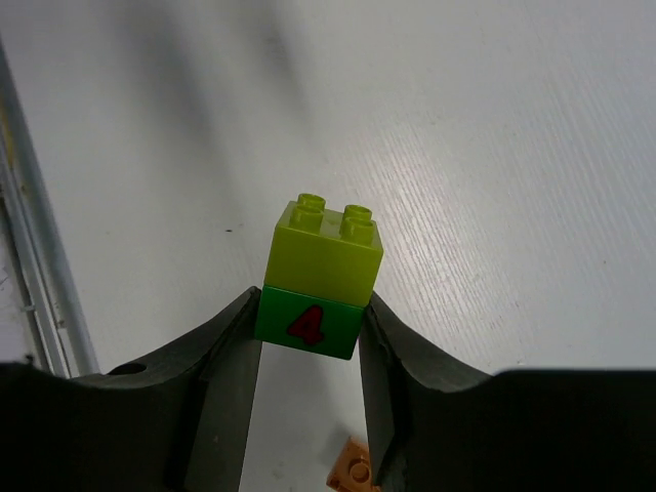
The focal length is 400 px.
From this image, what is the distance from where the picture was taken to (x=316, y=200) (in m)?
0.13

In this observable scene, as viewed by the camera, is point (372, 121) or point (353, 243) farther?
point (372, 121)

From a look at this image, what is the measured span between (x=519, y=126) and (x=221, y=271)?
241 mm

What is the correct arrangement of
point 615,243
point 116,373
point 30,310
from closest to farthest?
1. point 116,373
2. point 615,243
3. point 30,310

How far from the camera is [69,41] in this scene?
0.32 meters

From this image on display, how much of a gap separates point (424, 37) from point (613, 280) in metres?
0.22

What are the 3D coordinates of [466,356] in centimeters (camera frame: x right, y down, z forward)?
(9.6, 7.2, 27.8)

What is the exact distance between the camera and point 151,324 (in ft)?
0.96

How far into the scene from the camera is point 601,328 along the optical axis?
0.900 ft

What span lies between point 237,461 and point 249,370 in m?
0.03

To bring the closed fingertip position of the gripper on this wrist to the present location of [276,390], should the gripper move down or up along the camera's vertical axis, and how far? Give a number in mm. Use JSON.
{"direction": "down", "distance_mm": 81}

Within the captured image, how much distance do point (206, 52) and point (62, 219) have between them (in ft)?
0.56

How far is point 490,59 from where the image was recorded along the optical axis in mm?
295

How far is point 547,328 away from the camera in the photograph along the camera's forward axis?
0.28 m

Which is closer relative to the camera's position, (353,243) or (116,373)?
(116,373)

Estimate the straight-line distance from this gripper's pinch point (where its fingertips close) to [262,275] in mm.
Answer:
148

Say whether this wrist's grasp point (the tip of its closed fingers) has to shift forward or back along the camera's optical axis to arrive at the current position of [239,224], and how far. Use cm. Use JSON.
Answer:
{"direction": "forward", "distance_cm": 14.7}

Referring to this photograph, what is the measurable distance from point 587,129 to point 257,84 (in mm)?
244

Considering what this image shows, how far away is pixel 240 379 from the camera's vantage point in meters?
0.10

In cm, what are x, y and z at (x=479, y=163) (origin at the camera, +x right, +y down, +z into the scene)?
(10.9, -6.4, 28.9)

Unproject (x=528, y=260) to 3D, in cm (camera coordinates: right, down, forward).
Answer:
(14.1, 0.6, 28.1)

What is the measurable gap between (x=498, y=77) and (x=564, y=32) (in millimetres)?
59

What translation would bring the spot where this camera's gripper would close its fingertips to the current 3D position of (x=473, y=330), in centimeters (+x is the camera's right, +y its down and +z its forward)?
(10.7, 3.8, 13.0)

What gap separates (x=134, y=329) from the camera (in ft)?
0.97

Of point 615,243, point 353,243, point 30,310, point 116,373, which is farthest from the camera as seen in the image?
point 30,310

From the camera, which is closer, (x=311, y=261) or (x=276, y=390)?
(x=311, y=261)

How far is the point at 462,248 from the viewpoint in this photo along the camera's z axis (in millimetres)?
285
